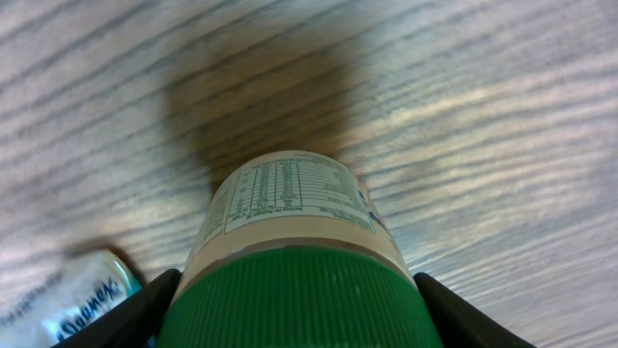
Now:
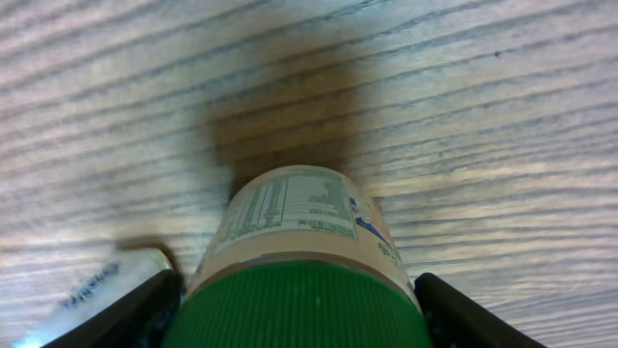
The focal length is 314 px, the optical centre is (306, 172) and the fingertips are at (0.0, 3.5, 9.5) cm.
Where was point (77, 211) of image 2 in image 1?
[11, 226]
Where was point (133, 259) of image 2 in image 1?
[79, 265]
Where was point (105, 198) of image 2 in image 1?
[37, 208]
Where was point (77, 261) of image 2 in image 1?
[29, 278]
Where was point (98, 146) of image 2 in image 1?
[12, 153]
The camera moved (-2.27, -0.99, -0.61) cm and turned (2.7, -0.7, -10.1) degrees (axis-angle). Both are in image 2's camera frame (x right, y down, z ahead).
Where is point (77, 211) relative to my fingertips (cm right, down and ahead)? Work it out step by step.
Same point in image 1: (11, 226)
Lens distortion: small
Corrected for the turn = (11, 226) rotated by (-2.7, 0.7, 10.1) degrees = (10, 188)
Shift in x = 10 − 77 = -67 px
Pixels from centre = 10 − 306 = -296 px
Depth = (focal length × move right − pixels from centre × move ahead) ÷ shift = (314 × (-2.27) − (-296) × (-0.61)) ÷ (-67) = (-712.78 − 180.56) ÷ (-67) = -893.34 ÷ (-67) = 13.3 cm
Right of the camera = (x − centre x) × depth ÷ focal length = (77 − 306) × 13.3 ÷ 314 = -9.7 cm
Down from the camera = (y − centre y) × depth ÷ focal length = (211 − 172) × 13.3 ÷ 314 = 1.7 cm
Offset = (right, down, depth) − fingertips = (-9.7, 1.7, 13.3) − (0.0, 3.5, 9.5) = (-9.7, -1.8, 3.8) cm
If I closed now, would that point be between the fingertips? no
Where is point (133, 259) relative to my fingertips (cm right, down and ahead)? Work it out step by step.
Same point in image 1: (79, 265)
Lens distortion: small
Corrected for the turn = (79, 265) rotated by (-2.7, 0.7, 10.1) degrees = (68, 239)
Shift in x = 68 − 133 = -65 px
Pixels from centre = 68 − 306 = -238 px
Depth = (focal length × move right − pixels from centre × move ahead) ÷ shift = (314 × (-2.27) − (-238) × (-0.61)) ÷ (-65) = (-712.78 − 145.18) ÷ (-65) = -857.96 ÷ (-65) = 13.2 cm
Right of the camera = (x − centre x) × depth ÷ focal length = (133 − 306) × 13.2 ÷ 314 = -7.3 cm
Down from the camera = (y − centre y) × depth ÷ focal length = (259 − 172) × 13.2 ÷ 314 = 3.7 cm
Offset = (right, down, depth) − fingertips = (-7.3, 3.7, 13.2) − (0.0, 3.5, 9.5) = (-7.3, 0.2, 3.7) cm
If I closed now, would that point be between the fingertips? no
